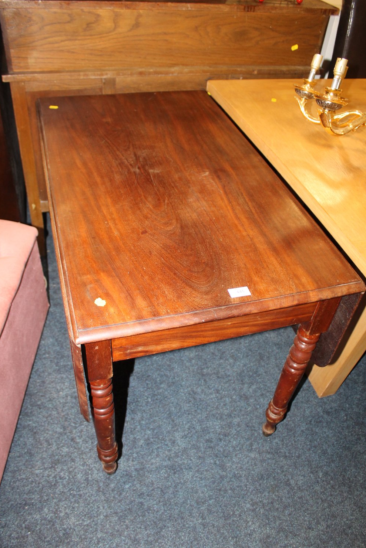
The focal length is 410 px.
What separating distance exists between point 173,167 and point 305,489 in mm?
1000

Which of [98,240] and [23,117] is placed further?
[23,117]

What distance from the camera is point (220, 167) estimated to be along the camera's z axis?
45.7 inches

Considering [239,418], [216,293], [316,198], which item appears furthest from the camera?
[239,418]

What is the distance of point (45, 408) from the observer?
1.29 meters

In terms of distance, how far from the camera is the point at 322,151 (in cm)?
121

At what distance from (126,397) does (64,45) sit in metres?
1.21

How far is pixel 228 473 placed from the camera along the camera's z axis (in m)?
1.19

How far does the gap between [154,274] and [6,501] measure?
78cm

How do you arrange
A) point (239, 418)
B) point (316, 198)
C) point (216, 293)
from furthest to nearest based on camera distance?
point (239, 418) > point (316, 198) > point (216, 293)

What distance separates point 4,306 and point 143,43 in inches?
42.0

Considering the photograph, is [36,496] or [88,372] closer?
[88,372]

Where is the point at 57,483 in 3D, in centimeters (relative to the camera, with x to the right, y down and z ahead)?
(-35, 58, 113)

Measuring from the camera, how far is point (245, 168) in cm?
117

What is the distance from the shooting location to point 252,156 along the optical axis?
1.22 meters

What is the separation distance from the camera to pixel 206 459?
1.21m

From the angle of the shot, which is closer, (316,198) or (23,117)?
(316,198)

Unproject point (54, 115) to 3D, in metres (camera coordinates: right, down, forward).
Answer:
(-0.42, -0.52, 1.33)

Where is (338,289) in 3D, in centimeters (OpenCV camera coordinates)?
(32, 3, 84)

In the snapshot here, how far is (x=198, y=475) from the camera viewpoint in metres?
1.17

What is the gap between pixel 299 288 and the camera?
0.84 m

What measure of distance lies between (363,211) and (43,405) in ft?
3.61

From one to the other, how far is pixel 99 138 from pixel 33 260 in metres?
0.44
